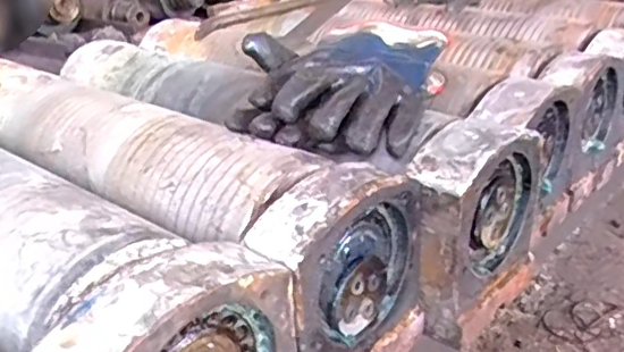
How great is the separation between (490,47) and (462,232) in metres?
0.435

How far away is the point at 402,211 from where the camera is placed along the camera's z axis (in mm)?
562

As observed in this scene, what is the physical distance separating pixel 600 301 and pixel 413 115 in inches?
41.92

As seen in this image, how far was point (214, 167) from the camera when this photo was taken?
22.52 inches

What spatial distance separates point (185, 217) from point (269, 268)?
0.147 metres

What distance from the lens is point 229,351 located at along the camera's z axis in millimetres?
445

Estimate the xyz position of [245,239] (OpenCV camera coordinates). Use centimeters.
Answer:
(-5.0, 4.8, 49.8)

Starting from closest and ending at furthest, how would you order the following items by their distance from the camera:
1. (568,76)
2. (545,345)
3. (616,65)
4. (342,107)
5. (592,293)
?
(342,107), (568,76), (616,65), (545,345), (592,293)

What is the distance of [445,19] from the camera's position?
1.187 metres

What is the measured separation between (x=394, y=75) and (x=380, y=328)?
254 millimetres

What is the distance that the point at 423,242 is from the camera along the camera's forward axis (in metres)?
0.602

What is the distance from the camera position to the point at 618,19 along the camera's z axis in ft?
3.990

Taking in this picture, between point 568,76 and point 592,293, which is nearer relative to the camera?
point 568,76

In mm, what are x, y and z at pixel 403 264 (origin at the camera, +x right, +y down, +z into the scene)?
(83, 80, 595)

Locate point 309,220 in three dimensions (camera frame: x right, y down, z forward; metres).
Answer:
(-0.002, 0.033, 0.491)

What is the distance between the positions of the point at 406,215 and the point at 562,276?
1153 millimetres

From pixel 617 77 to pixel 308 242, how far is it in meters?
0.693

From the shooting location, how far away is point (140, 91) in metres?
0.857

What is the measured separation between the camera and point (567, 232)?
1.838 metres

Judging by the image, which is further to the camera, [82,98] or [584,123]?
[584,123]

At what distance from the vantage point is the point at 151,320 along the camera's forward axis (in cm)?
37.7

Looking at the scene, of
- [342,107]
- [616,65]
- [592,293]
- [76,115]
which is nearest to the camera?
[342,107]

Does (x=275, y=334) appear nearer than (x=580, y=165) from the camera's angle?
Yes
